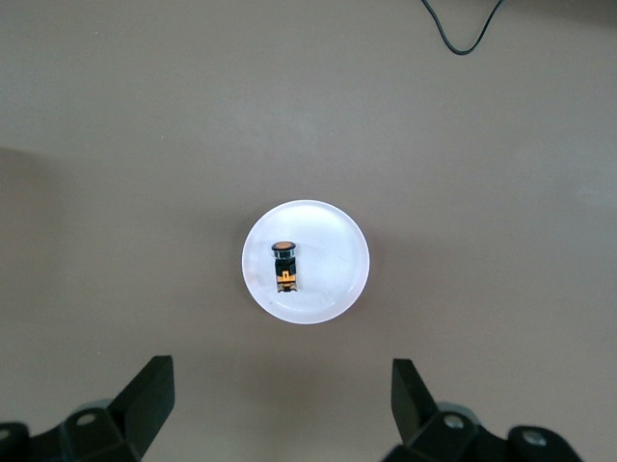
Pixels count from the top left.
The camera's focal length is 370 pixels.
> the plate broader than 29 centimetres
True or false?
False
